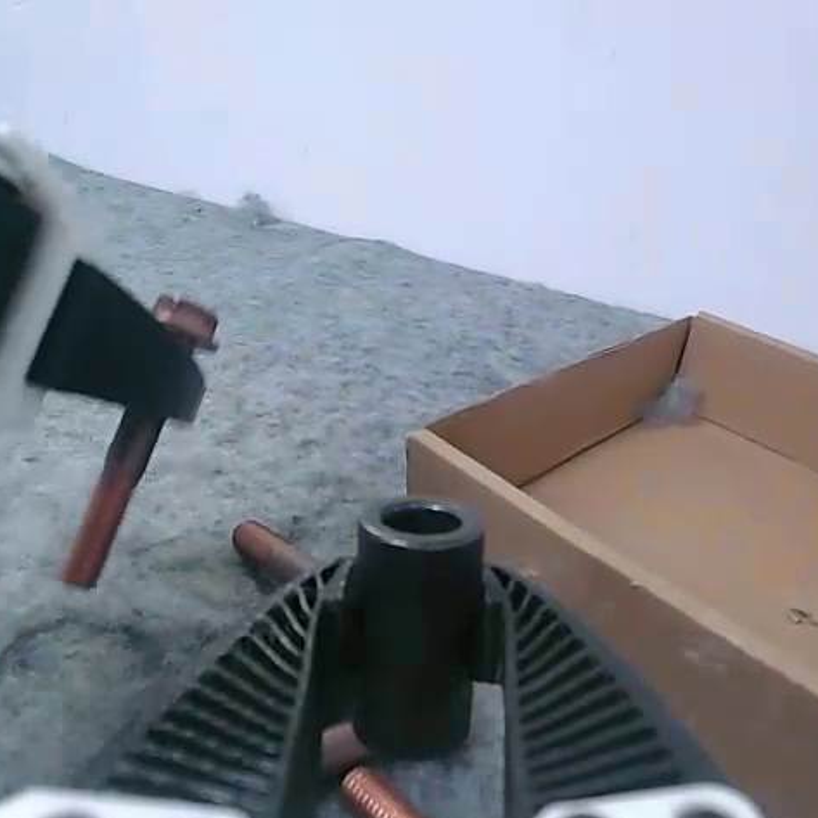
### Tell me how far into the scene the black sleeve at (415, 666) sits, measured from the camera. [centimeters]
11.5 cm

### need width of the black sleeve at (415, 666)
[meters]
0.021 m

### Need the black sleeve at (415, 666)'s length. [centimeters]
3.9 cm

